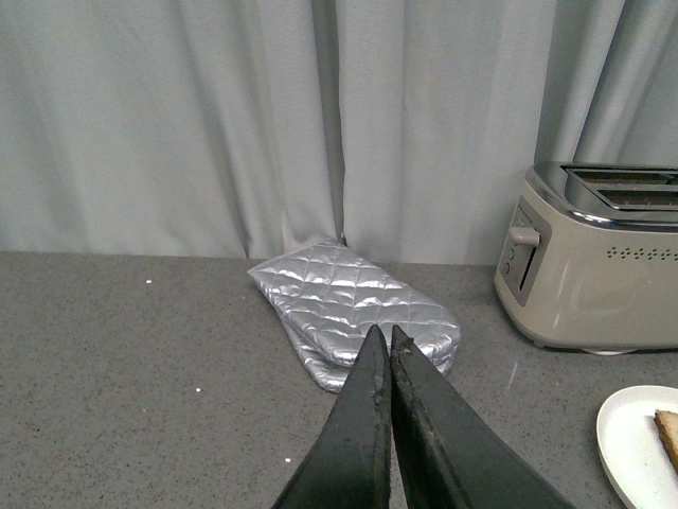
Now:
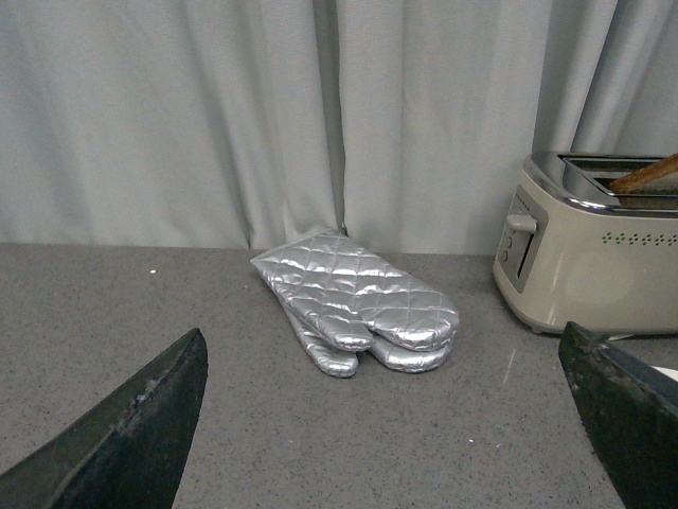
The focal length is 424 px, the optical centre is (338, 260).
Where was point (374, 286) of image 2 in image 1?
[373, 299]
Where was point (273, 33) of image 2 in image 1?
[272, 41]
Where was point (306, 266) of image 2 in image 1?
[305, 277]
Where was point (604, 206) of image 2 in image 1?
[608, 220]
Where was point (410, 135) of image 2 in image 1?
[410, 144]
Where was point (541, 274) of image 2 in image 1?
[544, 287]
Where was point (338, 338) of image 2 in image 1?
[336, 354]
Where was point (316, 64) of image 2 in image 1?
[315, 72]
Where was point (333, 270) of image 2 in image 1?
[331, 282]
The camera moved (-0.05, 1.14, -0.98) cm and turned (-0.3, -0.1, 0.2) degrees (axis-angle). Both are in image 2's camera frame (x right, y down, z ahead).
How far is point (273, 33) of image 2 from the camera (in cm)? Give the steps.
Same point in image 1: (272, 41)
Lens distortion: small
With the camera's turn undone = (272, 41) rotated by (0.3, 0.1, -0.2) degrees = (272, 38)
Parallax in y = 38 - 33 = 5 px, too small to triangulate
Estimated depth ≈ 49.3 cm
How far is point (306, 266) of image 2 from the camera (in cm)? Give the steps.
Same point in image 1: (305, 277)
Lens distortion: small
With the camera's turn undone = (305, 277) rotated by (0.3, 0.1, -0.2) degrees = (306, 275)
Parallax in y = 275 - 266 = 9 px, too small to triangulate
Estimated depth ≈ 57.9 cm
